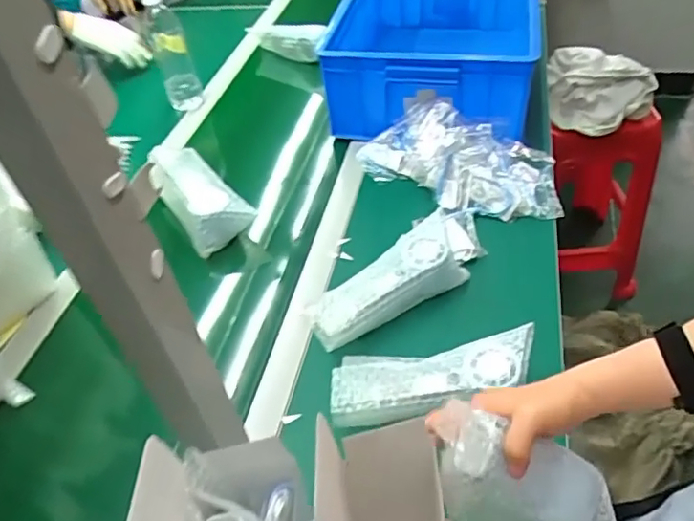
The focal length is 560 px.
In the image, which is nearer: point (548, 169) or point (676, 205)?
point (548, 169)

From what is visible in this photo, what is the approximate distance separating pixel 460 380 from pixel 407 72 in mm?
496

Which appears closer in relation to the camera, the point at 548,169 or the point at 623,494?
the point at 548,169

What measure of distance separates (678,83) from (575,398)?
2209 millimetres

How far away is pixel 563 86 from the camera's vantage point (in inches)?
50.43

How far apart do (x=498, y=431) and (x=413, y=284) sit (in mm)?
272

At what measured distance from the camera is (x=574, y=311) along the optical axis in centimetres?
158.1

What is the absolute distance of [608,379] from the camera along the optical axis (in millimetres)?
423

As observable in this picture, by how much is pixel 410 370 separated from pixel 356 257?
9.50 inches

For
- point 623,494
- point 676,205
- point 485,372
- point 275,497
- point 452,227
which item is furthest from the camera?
point 676,205

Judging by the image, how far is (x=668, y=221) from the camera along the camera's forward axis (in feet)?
5.92

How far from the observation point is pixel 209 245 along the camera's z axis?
2.672ft

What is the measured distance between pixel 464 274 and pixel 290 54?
0.75m

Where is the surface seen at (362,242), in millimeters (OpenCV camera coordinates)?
(23, -26, 811)

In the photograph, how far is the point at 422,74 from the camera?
85.2 centimetres

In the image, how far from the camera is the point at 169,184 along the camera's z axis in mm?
851

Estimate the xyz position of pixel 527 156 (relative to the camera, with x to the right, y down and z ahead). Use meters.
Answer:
(0.288, -0.166, 0.888)

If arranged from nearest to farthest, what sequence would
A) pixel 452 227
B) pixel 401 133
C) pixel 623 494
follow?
1. pixel 452 227
2. pixel 401 133
3. pixel 623 494

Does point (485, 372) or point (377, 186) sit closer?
point (485, 372)

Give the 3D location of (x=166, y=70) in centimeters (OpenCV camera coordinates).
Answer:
(-35.1, -37.1, 110.3)

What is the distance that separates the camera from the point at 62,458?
0.81m

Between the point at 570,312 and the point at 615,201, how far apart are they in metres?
0.41

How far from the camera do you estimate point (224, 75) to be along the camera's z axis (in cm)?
129.7
